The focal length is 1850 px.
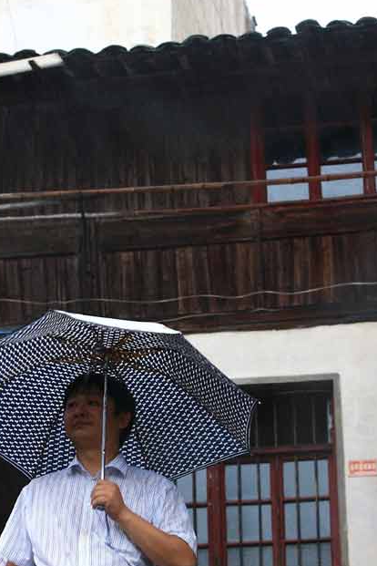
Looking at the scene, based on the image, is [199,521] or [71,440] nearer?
[71,440]

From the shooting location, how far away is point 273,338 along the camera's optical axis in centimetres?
1854

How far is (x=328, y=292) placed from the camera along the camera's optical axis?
1865cm

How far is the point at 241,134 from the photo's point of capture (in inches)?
771

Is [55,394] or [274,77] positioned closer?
[55,394]

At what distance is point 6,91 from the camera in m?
19.5

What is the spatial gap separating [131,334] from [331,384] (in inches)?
477

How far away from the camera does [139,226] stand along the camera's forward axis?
19068mm

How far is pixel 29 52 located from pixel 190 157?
2075mm

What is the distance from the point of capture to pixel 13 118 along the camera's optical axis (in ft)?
65.1

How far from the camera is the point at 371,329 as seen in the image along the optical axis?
18396mm

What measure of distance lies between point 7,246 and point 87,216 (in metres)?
0.93

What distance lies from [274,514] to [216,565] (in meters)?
0.75

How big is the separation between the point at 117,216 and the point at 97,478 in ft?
42.6

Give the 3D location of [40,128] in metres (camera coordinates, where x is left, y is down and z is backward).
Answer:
(1.58, -1.66, -19.85)

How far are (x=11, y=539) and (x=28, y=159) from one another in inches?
550

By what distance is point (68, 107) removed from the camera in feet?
64.7

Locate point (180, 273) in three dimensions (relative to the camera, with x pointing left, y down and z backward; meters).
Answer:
(0.08, -0.09, -18.95)

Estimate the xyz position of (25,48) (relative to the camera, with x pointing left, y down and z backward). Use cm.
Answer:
(205, -293, -2325)

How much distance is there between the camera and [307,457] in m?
18.1

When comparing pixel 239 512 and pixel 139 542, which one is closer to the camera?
pixel 139 542
